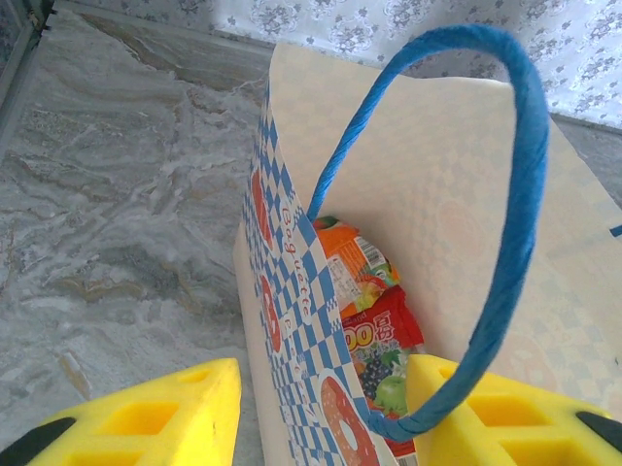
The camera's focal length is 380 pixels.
Q: Sideways, where's the paper bag at (420, 183) compared to the fingertips in inches? Reply in plain English.
A: The TCP must translate sideways to align with the paper bag at (420, 183), by 3.4in to the right.
Q: Estimate how much forward motion is left before the fingertips come level with the paper bag at (420, 183). [inches] Reply in plain English.
A: Along the gripper's pointing direction, the paper bag at (420, 183) lies ahead of the fingertips by 9.9in.
